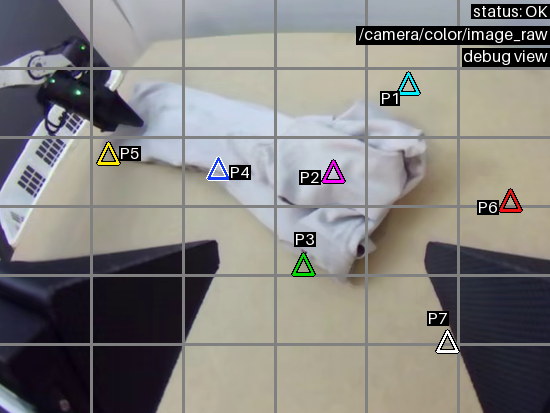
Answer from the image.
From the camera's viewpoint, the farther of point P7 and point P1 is point P1.
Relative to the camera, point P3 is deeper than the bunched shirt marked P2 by 4.7 cm.
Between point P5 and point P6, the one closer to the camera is point P6.
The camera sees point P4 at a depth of 39.6 cm.
